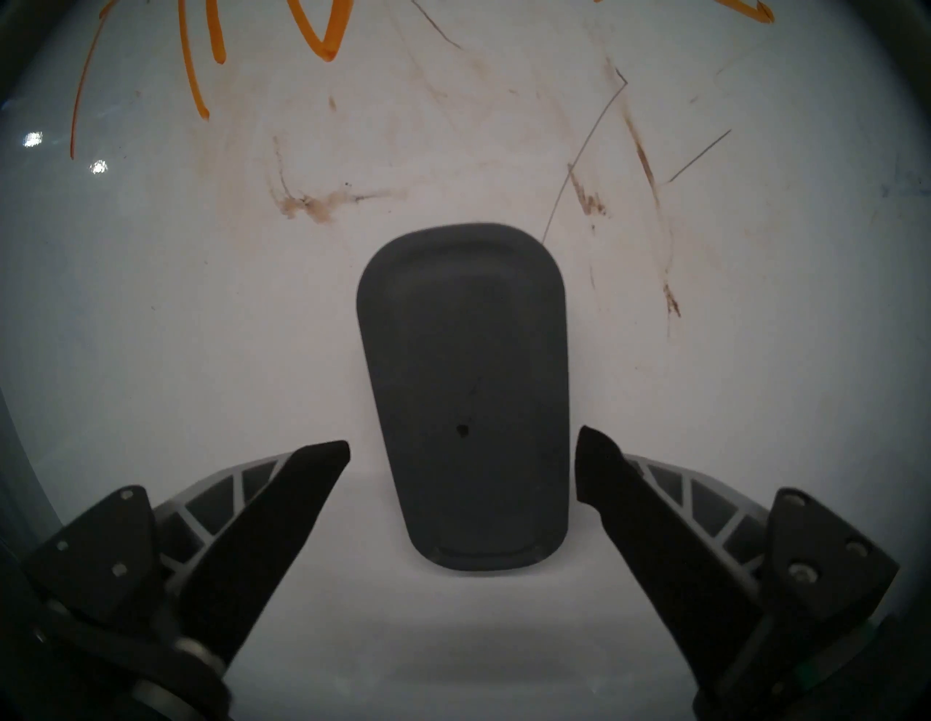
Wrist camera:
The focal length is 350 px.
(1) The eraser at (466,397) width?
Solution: 0.059 m
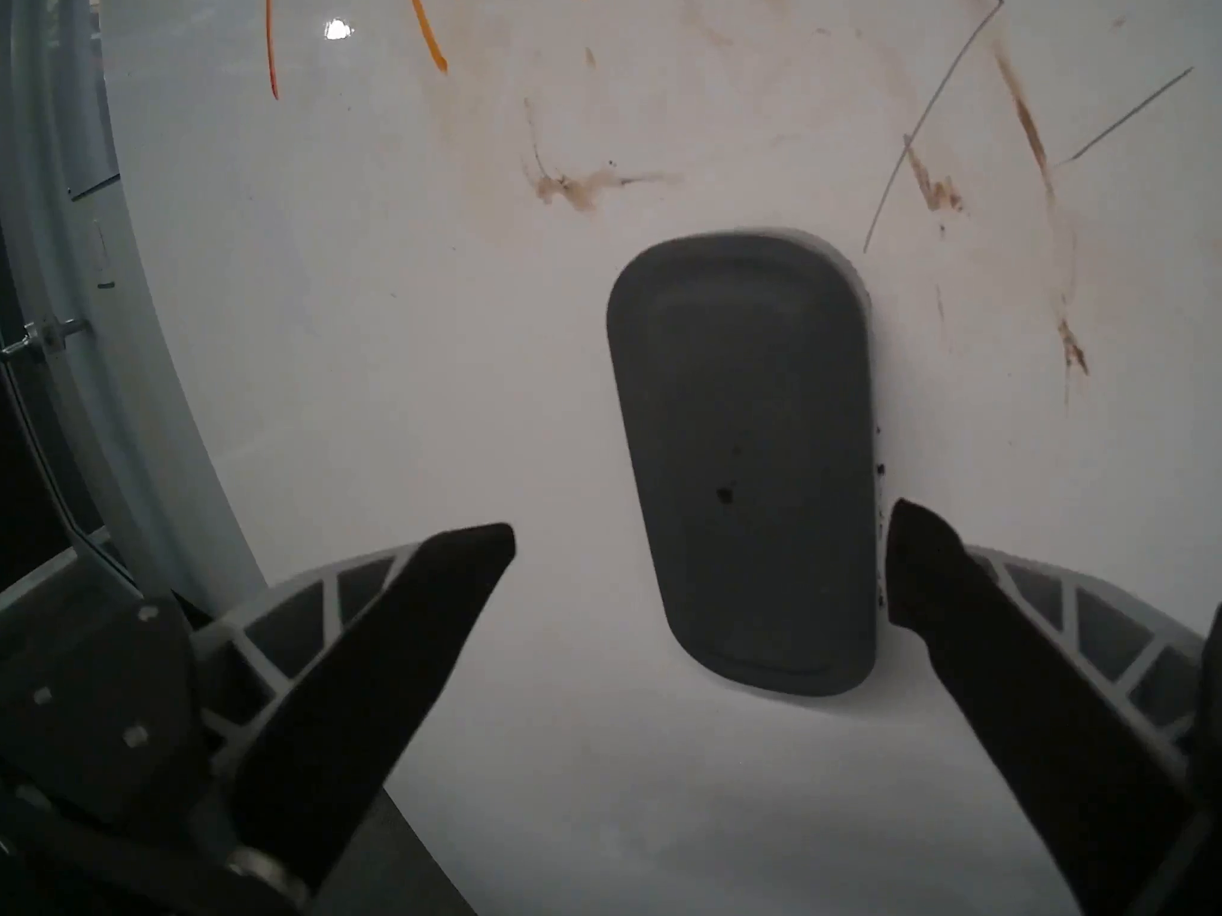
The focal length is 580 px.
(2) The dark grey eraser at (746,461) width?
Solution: 0.058 m
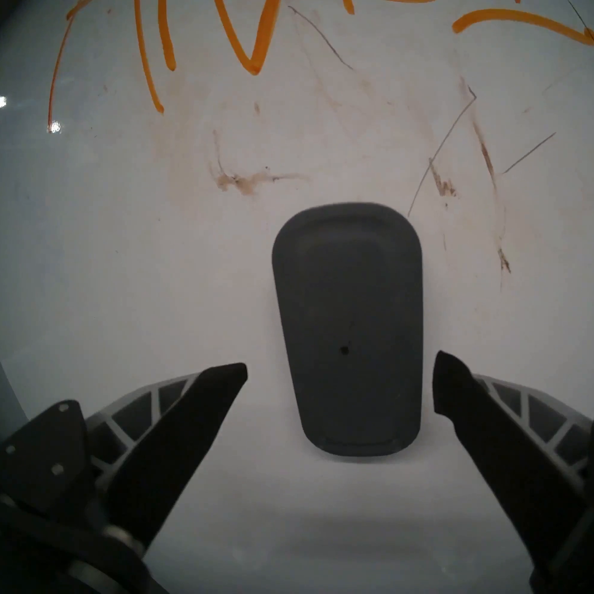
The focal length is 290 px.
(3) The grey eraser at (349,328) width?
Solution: 0.059 m
